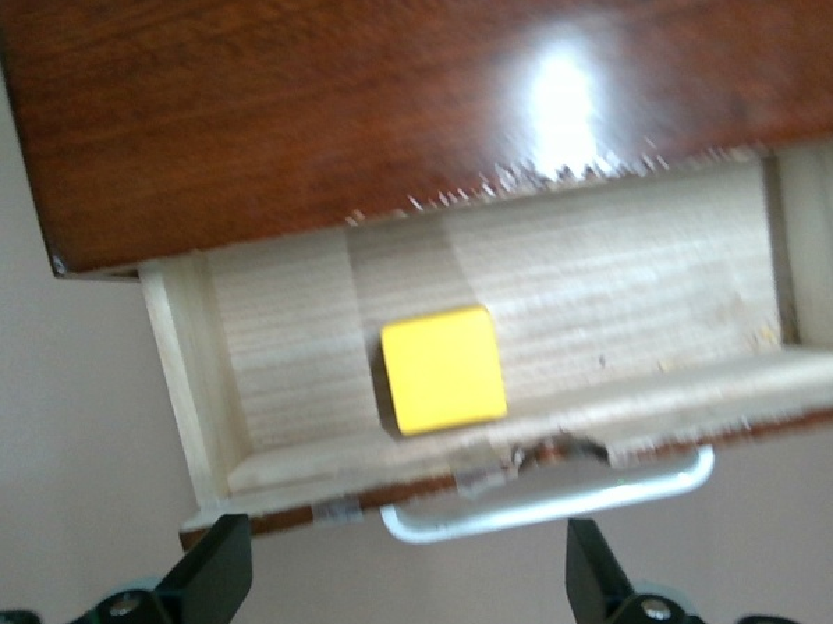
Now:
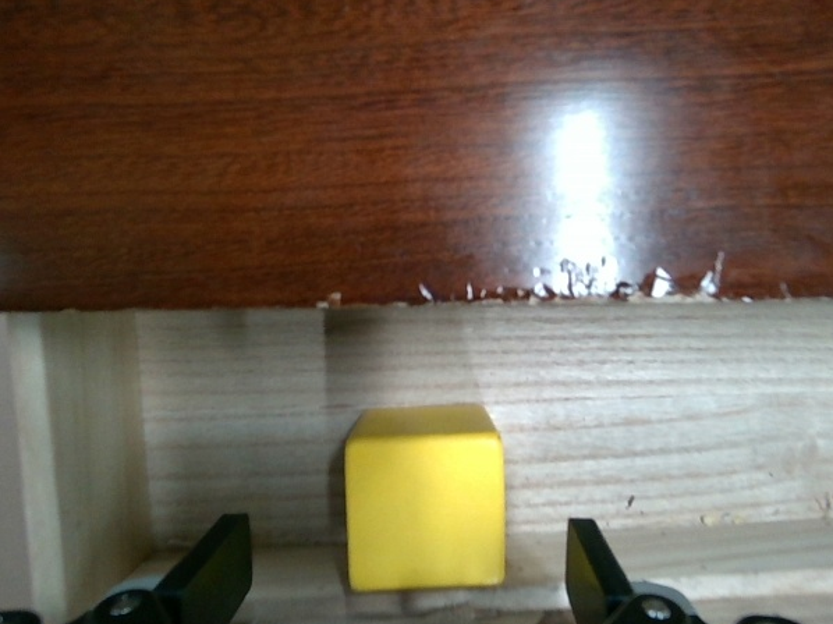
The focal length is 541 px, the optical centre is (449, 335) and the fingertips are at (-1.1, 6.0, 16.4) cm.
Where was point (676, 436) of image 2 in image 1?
[629, 306]
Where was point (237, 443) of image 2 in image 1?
[301, 361]
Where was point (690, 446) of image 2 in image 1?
[641, 311]
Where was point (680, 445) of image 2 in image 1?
[633, 311]
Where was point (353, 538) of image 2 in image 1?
[396, 396]
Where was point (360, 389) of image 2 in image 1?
[384, 306]
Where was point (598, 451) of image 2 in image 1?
[570, 326]
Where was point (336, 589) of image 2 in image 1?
[390, 442]
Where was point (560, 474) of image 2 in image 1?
[545, 347]
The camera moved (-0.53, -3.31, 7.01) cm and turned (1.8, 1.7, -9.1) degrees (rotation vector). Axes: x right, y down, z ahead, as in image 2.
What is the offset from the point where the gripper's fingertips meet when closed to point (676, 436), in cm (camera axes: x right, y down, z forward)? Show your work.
Match in image 1: (629, 306)
Lens distortion: small
Without the rotation = (629, 306) rotated by (-1.8, -1.7, 9.1) degrees = (612, 350)
Parallax in y = 350 - 436 = -86 px
Pixels from centre = 350 - 335 = 15 px
Depth = (focal length × move down - pixels from centre × move ahead) / parallax = (541 × (-3.31) - 15 × 7.01) / (-86) = (-1790.71 - 105.15) / (-86) = -1895.86 / (-86) = 22.0 cm
Right of the camera = (x - centre x) × depth / focal length = (676 - 449) × 22.0 / 541 = 9.2 cm
Down from the camera = (y - centre y) × depth / focal length = (436 - 335) × 22.0 / 541 = 4.1 cm
From the fingertips = (right, down, depth) - fingertips = (9.2, 4.1, 22.0) - (-1.1, 6.0, 16.4) = (10.3, -1.9, 5.6) cm
If I closed now, would that point be between the fingertips? no
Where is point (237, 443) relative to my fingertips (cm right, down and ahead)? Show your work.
Match in image 1: (301, 361)
Lens distortion: small
Without the rotation = (301, 361) rotated by (-1.8, -1.7, 9.1) degrees = (280, 353)
Parallax in y = 353 - 443 = -90 px
Pixels from centre = 353 - 335 = 18 px
Depth = (focal length × move down - pixels from centre × move ahead) / parallax = (541 × (-3.31) - 18 × 7.01) / (-90) = (-1790.71 - 126.18) / (-90) = -1916.89 / (-90) = 21.3 cm
Right of the camera = (x - centre x) × depth / focal length = (237 - 449) × 21.3 / 541 = -8.3 cm
Down from the camera = (y - centre y) × depth / focal length = (443 - 335) × 21.3 / 541 = 4.3 cm
From the fingertips = (right, down, depth) - fingertips = (-8.3, 4.3, 21.3) - (-1.1, 6.0, 16.4) = (-7.2, -1.7, 4.9) cm
If I closed now, would that point be between the fingertips? no
